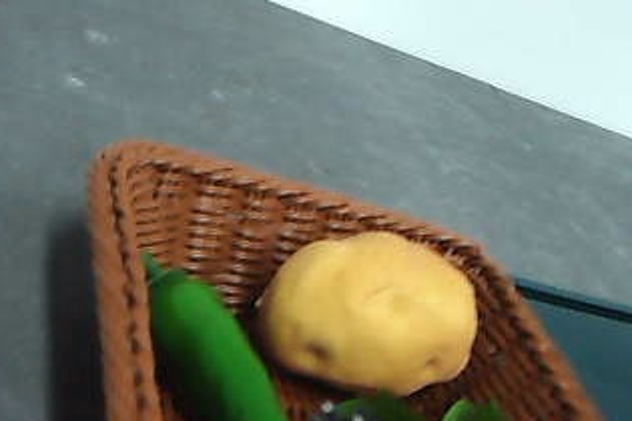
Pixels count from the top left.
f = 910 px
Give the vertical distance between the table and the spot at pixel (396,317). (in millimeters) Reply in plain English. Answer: The spot at pixel (396,317) is 63 mm above the table.
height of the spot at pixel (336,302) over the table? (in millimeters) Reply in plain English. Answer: Relative to the table, the height of the spot at pixel (336,302) is 59 mm.
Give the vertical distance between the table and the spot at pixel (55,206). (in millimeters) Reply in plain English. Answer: Relative to the table, the height of the spot at pixel (55,206) is 0 mm.
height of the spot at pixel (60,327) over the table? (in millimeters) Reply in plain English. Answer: Measured up from the table, the spot at pixel (60,327) is at 0 mm.
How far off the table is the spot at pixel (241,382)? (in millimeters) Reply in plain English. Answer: Measured up from the table, the spot at pixel (241,382) is at 42 mm.
